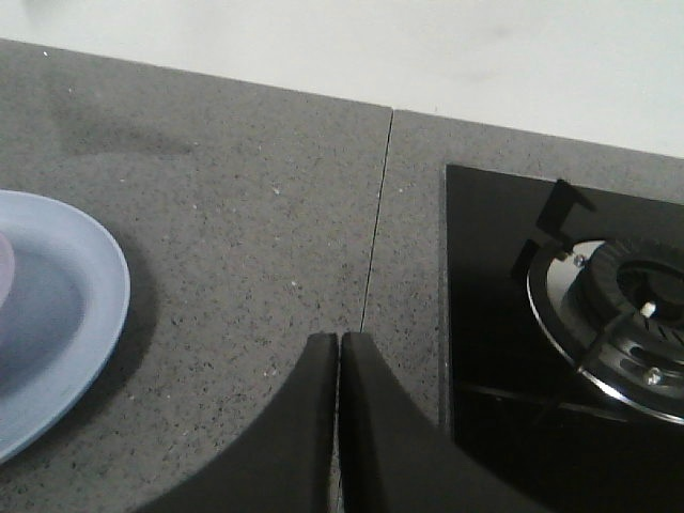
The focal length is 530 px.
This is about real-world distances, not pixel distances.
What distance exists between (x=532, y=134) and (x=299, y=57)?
0.869 feet

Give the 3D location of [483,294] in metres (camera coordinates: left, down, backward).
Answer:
(-0.103, 0.040, -0.383)

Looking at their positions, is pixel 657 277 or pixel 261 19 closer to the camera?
pixel 657 277

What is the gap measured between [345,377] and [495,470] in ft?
0.740

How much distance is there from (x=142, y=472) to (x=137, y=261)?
0.154 metres

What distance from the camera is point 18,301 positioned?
33.2 centimetres

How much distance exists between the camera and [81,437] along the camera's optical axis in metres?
0.281

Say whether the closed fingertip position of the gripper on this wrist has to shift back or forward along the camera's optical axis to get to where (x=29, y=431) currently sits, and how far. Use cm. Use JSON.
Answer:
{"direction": "forward", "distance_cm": 13.1}

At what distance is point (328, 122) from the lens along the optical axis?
0.551 meters

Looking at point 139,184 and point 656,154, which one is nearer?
point 139,184

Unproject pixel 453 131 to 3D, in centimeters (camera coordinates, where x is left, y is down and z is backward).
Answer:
(-12.0, -11.4, -56.6)

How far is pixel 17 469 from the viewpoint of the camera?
26.6 centimetres

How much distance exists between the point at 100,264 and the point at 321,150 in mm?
237

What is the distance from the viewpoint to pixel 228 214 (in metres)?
0.427

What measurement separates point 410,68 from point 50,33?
0.399 metres

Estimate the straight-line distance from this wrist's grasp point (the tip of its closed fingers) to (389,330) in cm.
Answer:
24.0

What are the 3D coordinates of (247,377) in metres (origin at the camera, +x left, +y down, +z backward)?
(0.056, 0.083, -0.318)

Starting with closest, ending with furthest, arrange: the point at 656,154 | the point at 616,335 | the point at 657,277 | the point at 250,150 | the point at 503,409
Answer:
the point at 503,409 → the point at 616,335 → the point at 657,277 → the point at 250,150 → the point at 656,154

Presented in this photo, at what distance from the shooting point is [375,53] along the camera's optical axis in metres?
0.553

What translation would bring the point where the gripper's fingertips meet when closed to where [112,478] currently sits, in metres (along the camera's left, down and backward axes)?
(0.114, 0.089, -0.147)

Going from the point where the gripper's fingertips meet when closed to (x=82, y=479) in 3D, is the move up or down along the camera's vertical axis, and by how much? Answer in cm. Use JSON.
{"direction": "down", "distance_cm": 8.9}

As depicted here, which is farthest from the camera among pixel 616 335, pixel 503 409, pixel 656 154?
pixel 656 154

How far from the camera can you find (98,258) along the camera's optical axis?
0.349 metres

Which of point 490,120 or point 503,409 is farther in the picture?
point 490,120

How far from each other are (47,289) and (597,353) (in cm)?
34.9

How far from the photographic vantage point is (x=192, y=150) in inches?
19.20

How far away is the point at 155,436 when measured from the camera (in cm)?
28.6
